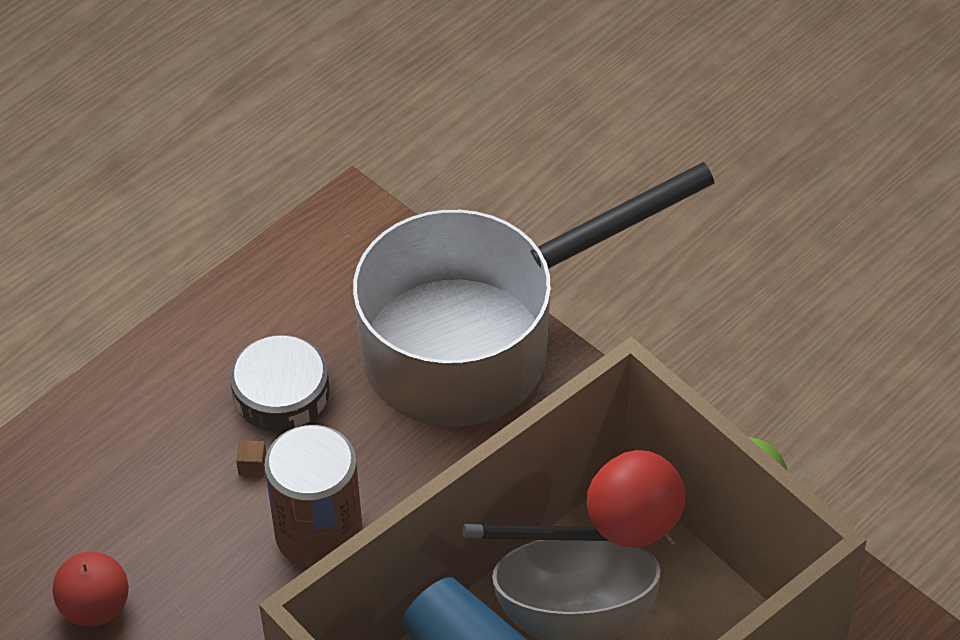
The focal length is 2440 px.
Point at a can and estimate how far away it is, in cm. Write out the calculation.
Location: (279, 383)
Edge pixels: (231, 388), (328, 378)
Span in pixels = √((328 - 231)² + (388 - 378)²) = 98 px
True span ≈ 8.5 cm
Distance from the camera = focal length × true span / span in pixels = 2440 × 8.5 / 98 = 211.6 cm
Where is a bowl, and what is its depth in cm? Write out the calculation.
Location: (576, 588)
Edge pixels: (495, 590), (657, 590)
Span in pixels = 657 - 495 = 162 px
True span ≈ 13.1 cm
Distance from the camera = focal length × true span / span in pixels = 2440 × 13.1 / 162 = 197.3 cm
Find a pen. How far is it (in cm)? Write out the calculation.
Location: (532, 532)
Edge pixels: (462, 531), (600, 534)
Span in pixels = √((600 - 462)² + (534 - 531)²) = 138 px
True span ≈ 11.3 cm
Distance from the camera = focal length × true span / span in pixels = 2440 × 11.3 / 138 = 199.8 cm
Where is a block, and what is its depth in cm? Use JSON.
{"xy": [251, 458], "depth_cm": 208.1}
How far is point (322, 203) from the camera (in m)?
2.287
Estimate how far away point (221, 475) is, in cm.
209.8
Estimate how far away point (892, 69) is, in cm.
326.0
